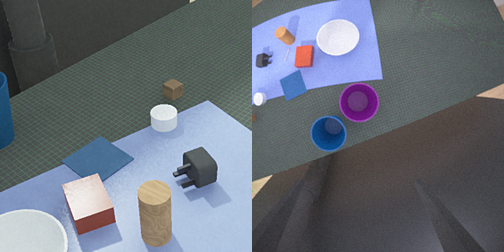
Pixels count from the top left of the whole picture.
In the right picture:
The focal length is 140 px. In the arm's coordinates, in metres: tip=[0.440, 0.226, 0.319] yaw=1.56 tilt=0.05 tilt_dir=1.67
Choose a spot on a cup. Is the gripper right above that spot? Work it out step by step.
Cup: pixel (359, 102)
Going straight down, the gripper lands at: (353, 119)
Offset right in the image ≈ 0.015 m
Offset up in the image ≈ 0.050 m
Image right, in the arm's axes = (cos(yaw), sin(yaw)) = (cos(1.56), sin(1.56)) = (0.011, 1.000)
Image up, in the arm's axes = (-sin(yaw), cos(yaw)) = (-1.000, 0.011)
Move = offset right × image right + offset up × image up = 0.015 × (0.011, 1.000) + 0.050 × (-1.000, 0.011) = (-0.050, 0.016) m
New position = tip + move = (0.440, 0.226) + (-0.050, 0.016) = (0.390, 0.242) m
Distance to move = √((-0.050)² + 0.016²) = 0.052 m
Lined up (within 0.02 m)? 0.052 ≥ 0.02, so no
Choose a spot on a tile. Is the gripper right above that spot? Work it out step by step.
Tile: pixel (293, 85)
Going straight down, the gripper lands at: (353, 119)
Offset right in the image ≈ -0.176 m
Offset up in the image ≈ 0.107 m
Image right, in the arm's axes = (cos(yaw), sin(yaw)) = (cos(1.56), sin(1.56)) = (0.011, 1.000)
Image up, in the arm's axes = (-sin(yaw), cos(yaw)) = (-1.000, 0.011)
Move = offset right × image right + offset up × image up = -0.176 × (0.011, 1.000) + 0.107 × (-1.000, 0.011) = (-0.109, -0.175) m
New position = tip + move = (0.440, 0.226) + (-0.109, -0.175) = (0.331, 0.051) m
Distance to move = √((-0.109)² + (-0.175)²) = 0.206 m
Lined up (within 0.02 m)? 0.206 ≥ 0.02, so no
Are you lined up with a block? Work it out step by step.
Block: pixel (304, 56)
Going straight down, the gripper lands at: (353, 119)
Offset right in the image ≈ -0.133 m
Offset up in the image ≈ 0.184 m
Image right, in the arm's axes = (cos(yaw), sin(yaw)) = (cos(1.56), sin(1.56)) = (0.011, 1.000)
Image up, in the arm's axes = (-sin(yaw), cos(yaw)) = (-1.000, 0.011)
Move = offset right × image right + offset up × image up = -0.133 × (0.011, 1.000) + 0.184 × (-1.000, 0.011) = (-0.185, -0.131) m
New position = tip + move = (0.440, 0.226) + (-0.185, -0.131) = (0.255, 0.095) m
Distance to move = √((-0.185)² + (-0.131)²) = 0.227 m
Lined up (within 0.02 m)? 0.227 ≥ 0.02, so no
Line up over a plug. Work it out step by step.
Plug: pixel (262, 60)
Going straight down, the gripper lands at: (353, 119)
Offset right in the image ≈ -0.271 m
Offset up in the image ≈ 0.197 m
Image right, in the arm's axes = (cos(yaw), sin(yaw)) = (cos(1.56), sin(1.56)) = (0.011, 1.000)
Image up, in the arm's axes = (-sin(yaw), cos(yaw)) = (-1.000, 0.011)
Move = offset right × image right + offset up × image up = -0.271 × (0.011, 1.000) + 0.197 × (-1.000, 0.011) = (-0.200, -0.269) m
New position = tip + move = (0.440, 0.226) + (-0.200, -0.269) = (0.240, -0.043) m
Distance to move = √((-0.200)² + (-0.269)²) = 0.335 m
Lined up already (within 0.02 m)? 0.335 ≥ 0.02, so no
